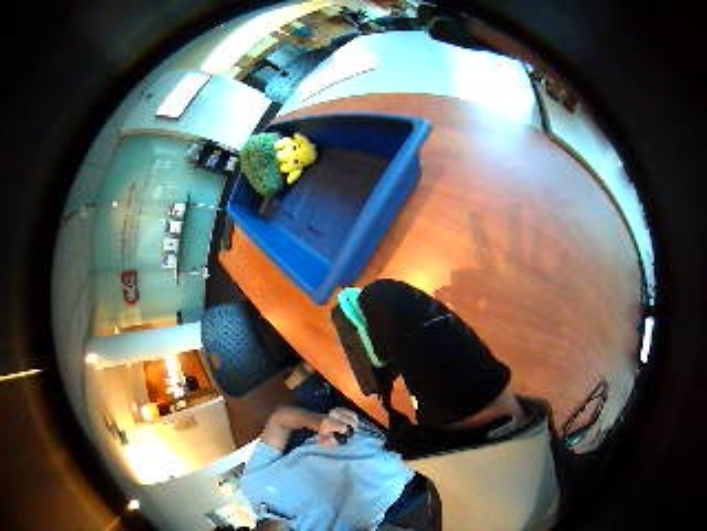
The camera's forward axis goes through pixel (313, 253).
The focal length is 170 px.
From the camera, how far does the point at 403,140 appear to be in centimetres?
17.6

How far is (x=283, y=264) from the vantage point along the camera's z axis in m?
0.219

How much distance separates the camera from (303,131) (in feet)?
1.012

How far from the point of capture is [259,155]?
31.1cm

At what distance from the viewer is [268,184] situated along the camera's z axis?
0.350m

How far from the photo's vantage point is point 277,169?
33.7cm
